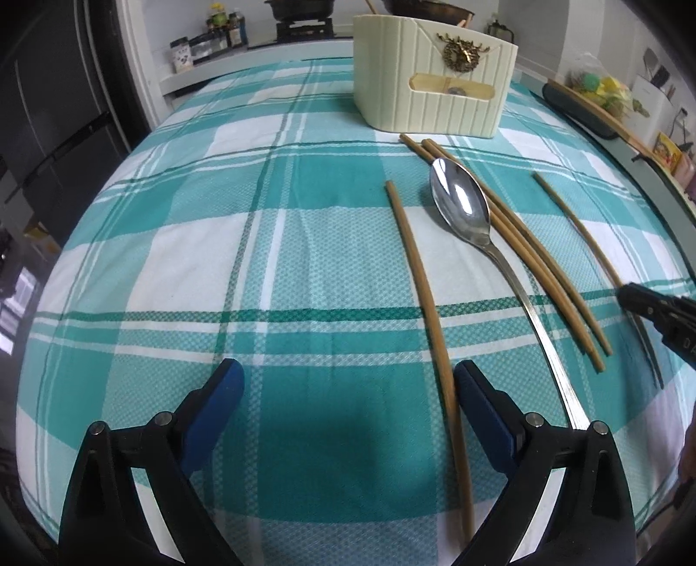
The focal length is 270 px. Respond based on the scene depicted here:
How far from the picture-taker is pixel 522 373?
0.105m

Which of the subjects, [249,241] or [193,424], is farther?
[249,241]

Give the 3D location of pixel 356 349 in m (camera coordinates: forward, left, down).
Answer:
(0.117, -0.004, 0.027)

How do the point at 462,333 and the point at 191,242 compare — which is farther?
the point at 191,242

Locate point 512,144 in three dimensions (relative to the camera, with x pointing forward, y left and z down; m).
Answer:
(0.238, -0.196, -0.169)

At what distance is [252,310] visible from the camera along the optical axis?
0.128 meters

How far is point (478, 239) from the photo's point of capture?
0.147 meters

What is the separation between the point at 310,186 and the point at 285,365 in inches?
4.97

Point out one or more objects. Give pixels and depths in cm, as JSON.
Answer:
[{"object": "lone chopstick", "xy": [424, 300], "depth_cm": 13.0}, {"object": "metal spoon", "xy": [465, 209], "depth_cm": 14.6}, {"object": "cream ribbed holder", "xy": [430, 73], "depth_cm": 17.5}, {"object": "bench", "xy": [217, 243], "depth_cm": 15.3}]

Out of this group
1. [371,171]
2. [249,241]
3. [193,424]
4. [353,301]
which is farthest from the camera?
[371,171]

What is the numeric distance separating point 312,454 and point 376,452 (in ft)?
0.083

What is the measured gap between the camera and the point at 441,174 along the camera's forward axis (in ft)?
0.498

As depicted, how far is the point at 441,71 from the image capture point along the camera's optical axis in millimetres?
172

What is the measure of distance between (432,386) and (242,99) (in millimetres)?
454

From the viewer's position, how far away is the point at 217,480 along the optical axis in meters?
0.083

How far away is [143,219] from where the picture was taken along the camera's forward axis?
17.4cm

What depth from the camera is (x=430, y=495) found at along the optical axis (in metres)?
0.080

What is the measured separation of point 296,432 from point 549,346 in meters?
0.132
